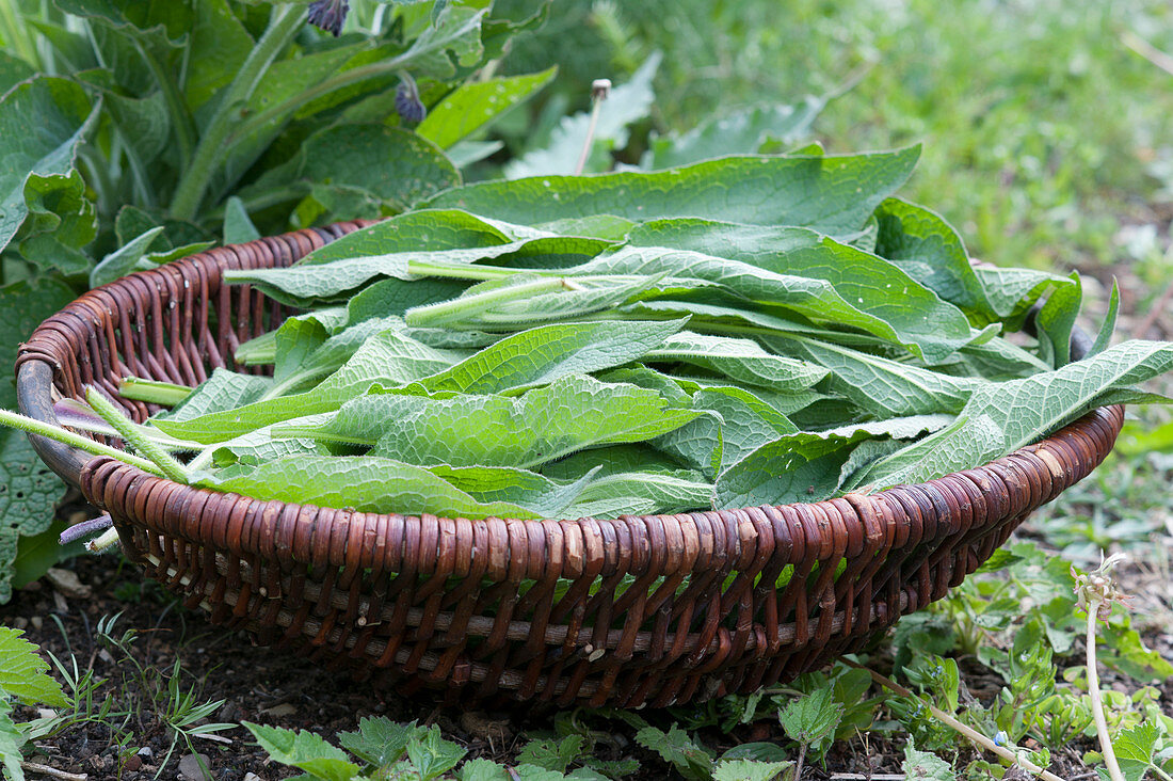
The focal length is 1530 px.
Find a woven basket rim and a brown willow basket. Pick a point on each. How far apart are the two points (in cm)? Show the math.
Woven basket rim: at (575, 534), depth ~ 53.4 cm
Brown willow basket: at (511, 569), depth ~ 53.1 cm
Gap in the image plane ~ 2.5 cm
Depth gap = 53.4 - 53.1 = 0.3 cm
Straight-line distance = sqrt(gap in the image plane**2 + depth gap**2) = sqrt(2.5**2 + 0.3**2) = 2.5 cm
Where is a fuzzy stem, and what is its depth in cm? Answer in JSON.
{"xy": [477, 302], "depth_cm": 65.0}
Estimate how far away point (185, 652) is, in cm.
67.6
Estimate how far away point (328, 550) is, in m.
0.526
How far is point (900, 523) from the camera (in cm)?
55.9
